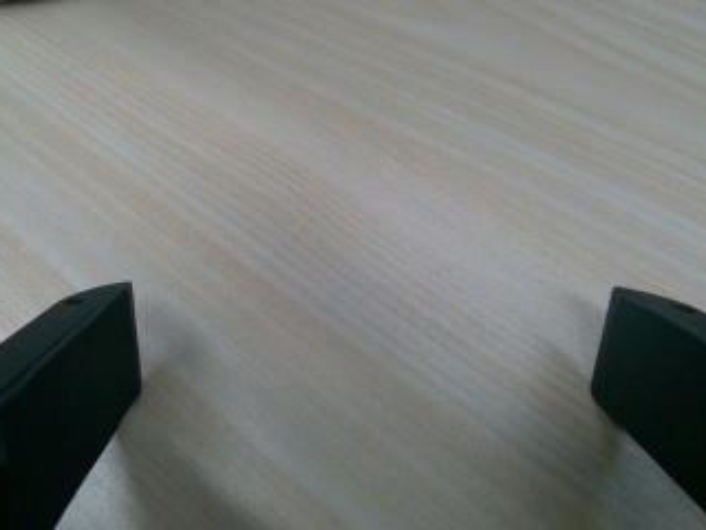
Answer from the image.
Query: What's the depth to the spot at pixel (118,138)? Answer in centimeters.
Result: approximately 16.6 centimeters
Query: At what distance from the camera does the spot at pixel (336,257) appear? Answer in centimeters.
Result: approximately 14.7 centimeters
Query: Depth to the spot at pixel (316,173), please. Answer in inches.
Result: approximately 6.4 inches
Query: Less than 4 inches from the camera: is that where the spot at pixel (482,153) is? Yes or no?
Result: no
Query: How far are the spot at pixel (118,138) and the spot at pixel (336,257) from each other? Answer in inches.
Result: approximately 3.6 inches
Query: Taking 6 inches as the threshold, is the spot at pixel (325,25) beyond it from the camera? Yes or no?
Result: yes
